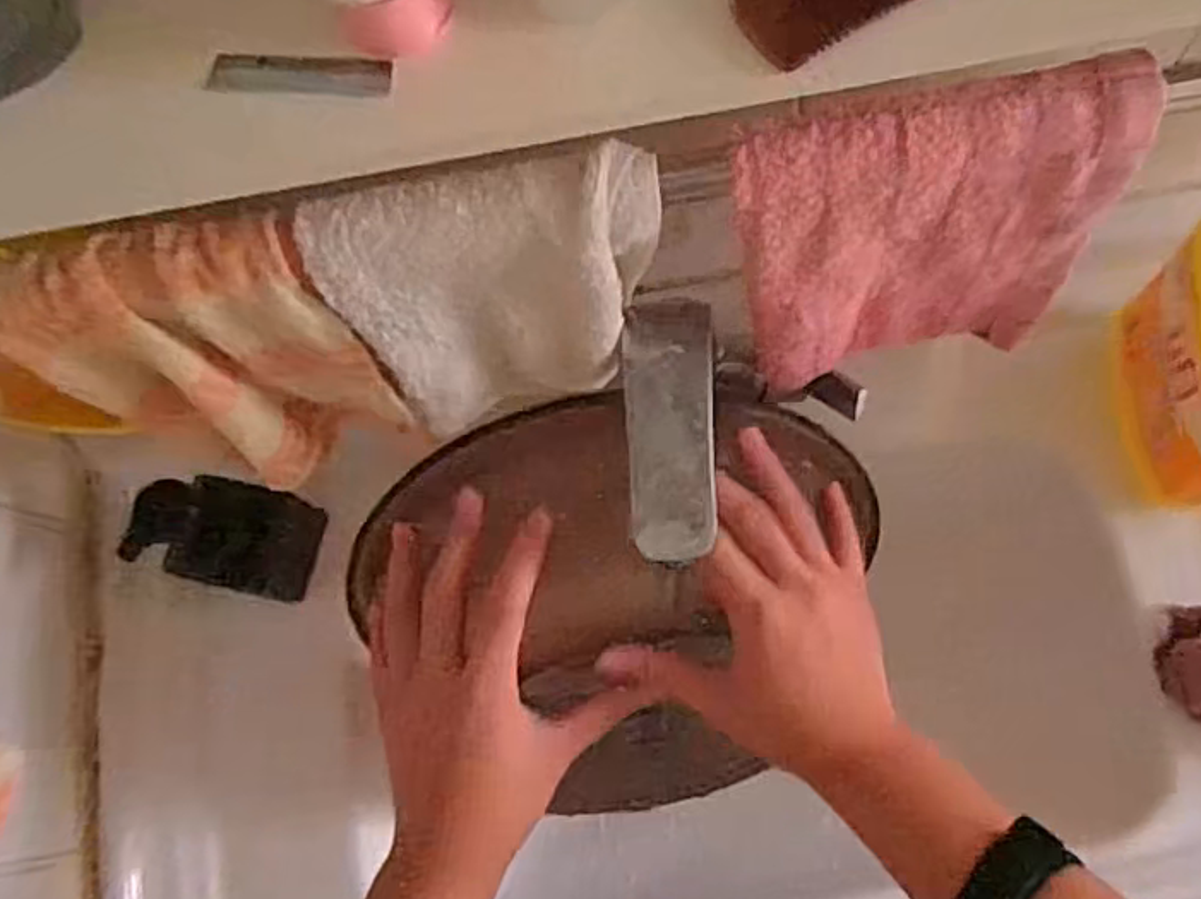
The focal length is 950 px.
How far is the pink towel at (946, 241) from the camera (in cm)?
45.3
